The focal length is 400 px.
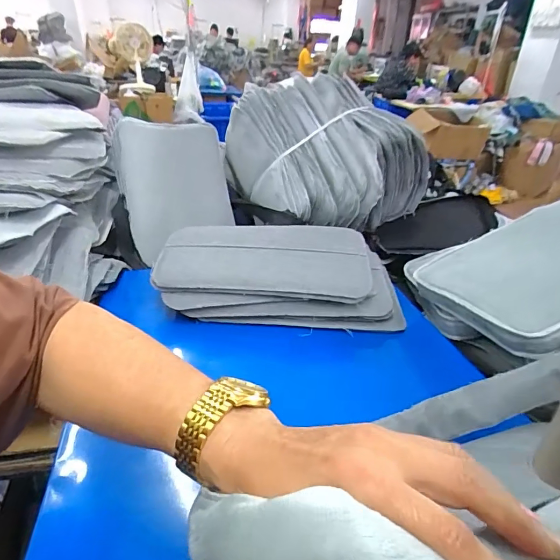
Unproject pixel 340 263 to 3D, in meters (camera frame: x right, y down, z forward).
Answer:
(0.102, -0.028, 0.664)

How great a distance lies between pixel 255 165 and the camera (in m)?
0.98

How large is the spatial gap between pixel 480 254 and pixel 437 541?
1.904ft

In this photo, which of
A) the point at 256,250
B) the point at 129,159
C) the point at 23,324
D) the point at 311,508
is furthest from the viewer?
the point at 129,159

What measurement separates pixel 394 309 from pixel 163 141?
72.3 cm

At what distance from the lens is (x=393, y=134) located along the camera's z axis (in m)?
0.83

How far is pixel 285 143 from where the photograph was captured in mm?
915

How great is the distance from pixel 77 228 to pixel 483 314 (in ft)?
2.15

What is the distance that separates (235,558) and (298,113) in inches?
34.01

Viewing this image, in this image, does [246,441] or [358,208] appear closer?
[246,441]

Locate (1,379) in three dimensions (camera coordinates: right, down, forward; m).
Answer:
(-0.189, 0.068, 0.270)

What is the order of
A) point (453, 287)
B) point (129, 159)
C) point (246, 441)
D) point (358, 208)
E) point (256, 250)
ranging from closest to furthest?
point (246, 441), point (453, 287), point (256, 250), point (358, 208), point (129, 159)

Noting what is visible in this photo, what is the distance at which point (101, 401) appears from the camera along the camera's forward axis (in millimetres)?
278

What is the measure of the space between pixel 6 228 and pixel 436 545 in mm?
587

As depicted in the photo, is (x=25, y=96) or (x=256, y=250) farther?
(x=25, y=96)

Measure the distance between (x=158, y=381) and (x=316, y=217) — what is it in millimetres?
668

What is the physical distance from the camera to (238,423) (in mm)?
244

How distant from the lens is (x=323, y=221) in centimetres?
88.7

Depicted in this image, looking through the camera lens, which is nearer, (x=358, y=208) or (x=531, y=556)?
(x=531, y=556)

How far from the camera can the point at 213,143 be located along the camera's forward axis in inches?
40.62

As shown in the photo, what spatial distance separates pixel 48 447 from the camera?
1.793ft

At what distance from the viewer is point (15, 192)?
0.58 metres

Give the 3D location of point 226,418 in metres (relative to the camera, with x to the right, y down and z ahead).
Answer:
(-0.033, 0.085, 0.245)
